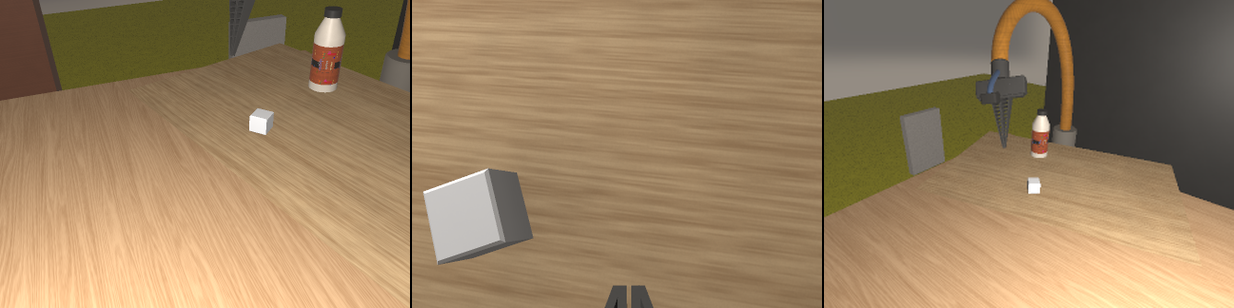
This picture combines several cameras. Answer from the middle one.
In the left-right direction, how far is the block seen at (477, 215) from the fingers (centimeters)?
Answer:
left: 5.8
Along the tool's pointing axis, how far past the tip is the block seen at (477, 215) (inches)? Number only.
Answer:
3.3
